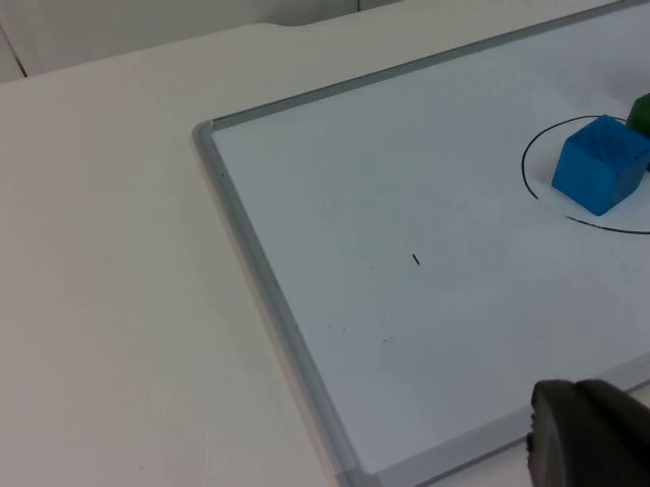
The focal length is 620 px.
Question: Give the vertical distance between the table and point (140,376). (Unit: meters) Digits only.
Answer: 0.000

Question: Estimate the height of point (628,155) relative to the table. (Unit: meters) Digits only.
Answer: 0.053

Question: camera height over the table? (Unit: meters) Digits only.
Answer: 0.382

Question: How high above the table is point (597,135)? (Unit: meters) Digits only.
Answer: 0.054

